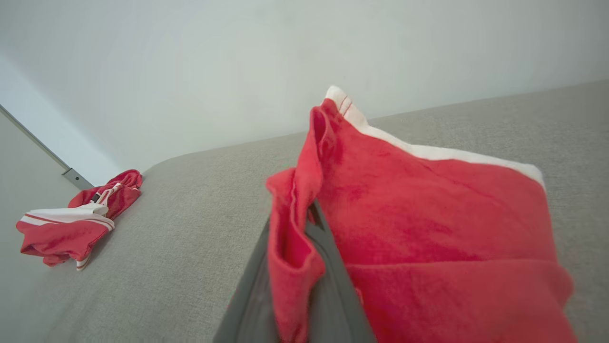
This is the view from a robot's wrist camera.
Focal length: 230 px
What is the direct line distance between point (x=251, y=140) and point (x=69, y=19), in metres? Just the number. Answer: 0.578
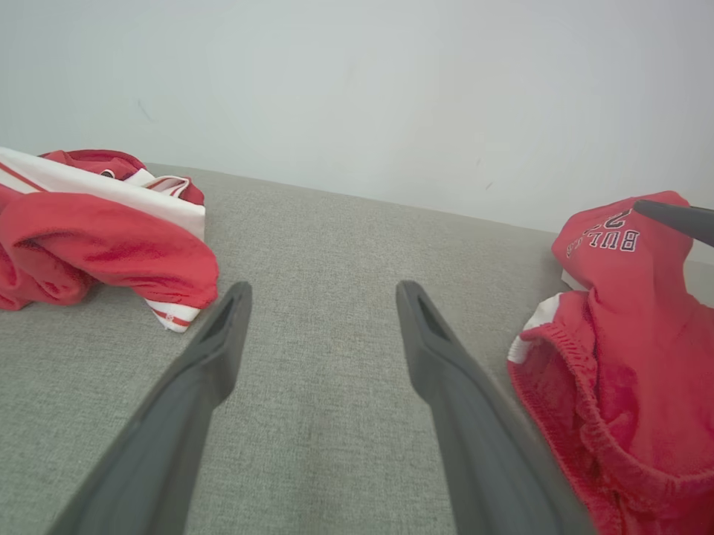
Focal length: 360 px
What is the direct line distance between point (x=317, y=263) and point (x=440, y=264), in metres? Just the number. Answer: 0.114
